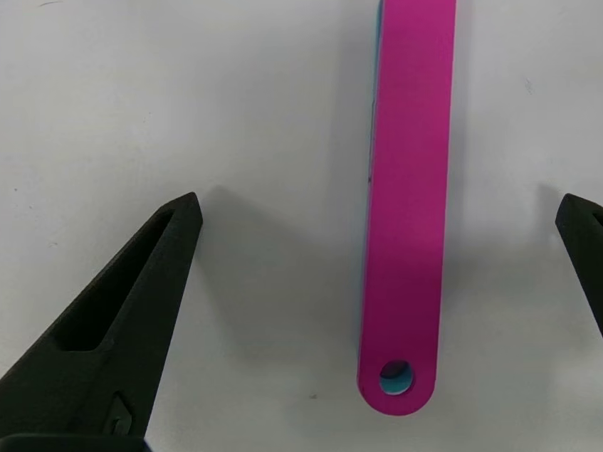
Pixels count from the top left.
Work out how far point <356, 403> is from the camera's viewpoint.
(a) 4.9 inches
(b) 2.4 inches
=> a
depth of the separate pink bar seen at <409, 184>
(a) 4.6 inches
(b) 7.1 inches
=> a
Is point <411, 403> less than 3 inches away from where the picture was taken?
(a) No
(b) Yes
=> a
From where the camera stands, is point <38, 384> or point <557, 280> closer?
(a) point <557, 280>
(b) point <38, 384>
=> b
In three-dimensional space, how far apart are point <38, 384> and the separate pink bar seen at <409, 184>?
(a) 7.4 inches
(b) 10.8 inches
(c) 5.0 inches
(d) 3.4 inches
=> d
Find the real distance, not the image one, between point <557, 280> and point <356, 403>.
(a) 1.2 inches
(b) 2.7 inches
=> b
